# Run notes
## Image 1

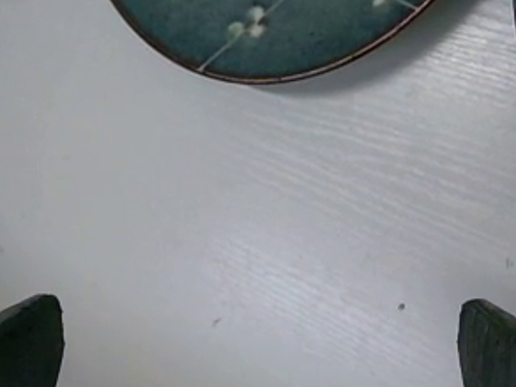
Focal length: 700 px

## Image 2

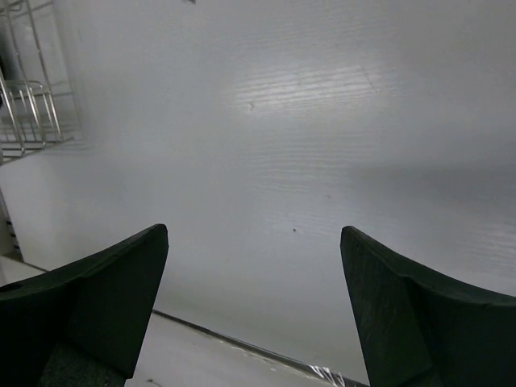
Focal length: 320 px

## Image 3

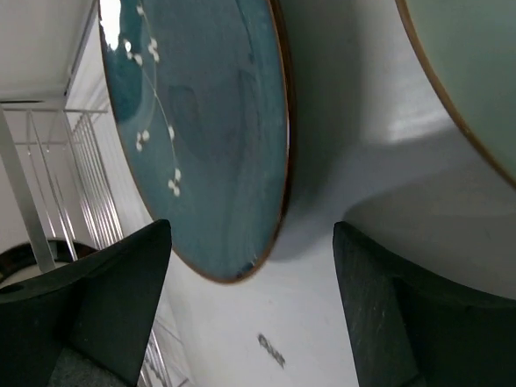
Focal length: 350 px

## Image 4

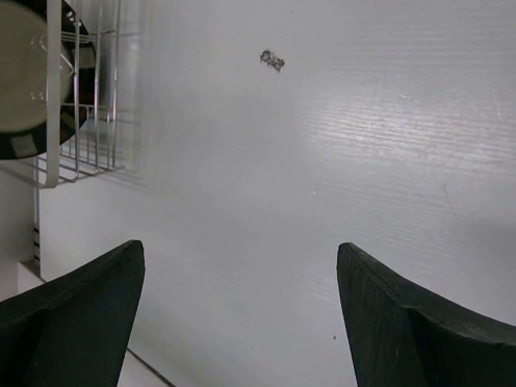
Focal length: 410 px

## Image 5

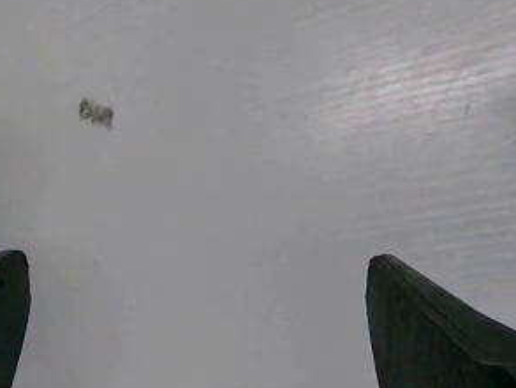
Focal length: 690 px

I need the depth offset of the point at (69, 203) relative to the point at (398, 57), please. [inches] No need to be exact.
6 inches
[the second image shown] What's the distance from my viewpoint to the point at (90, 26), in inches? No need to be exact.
14 inches
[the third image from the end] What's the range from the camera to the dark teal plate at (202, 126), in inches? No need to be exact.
8 inches
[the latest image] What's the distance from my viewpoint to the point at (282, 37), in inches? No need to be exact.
11 inches
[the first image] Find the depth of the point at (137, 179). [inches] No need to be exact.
15 inches
